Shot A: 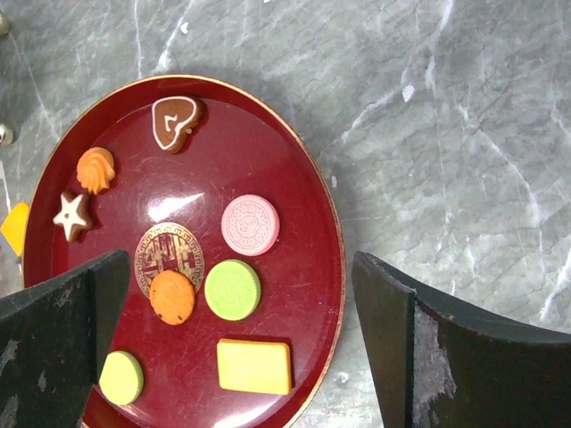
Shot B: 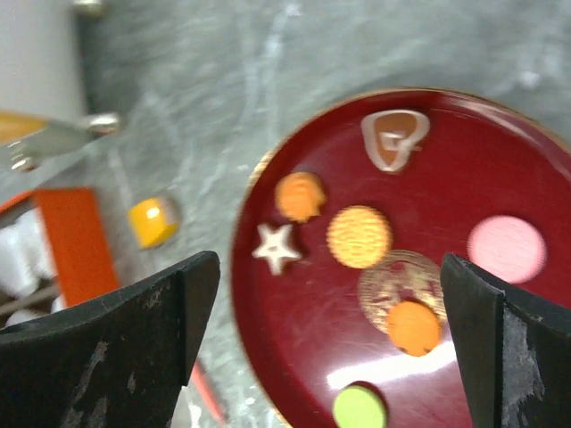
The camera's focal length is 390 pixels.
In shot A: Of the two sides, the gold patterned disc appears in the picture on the left.
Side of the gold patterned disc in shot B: right.
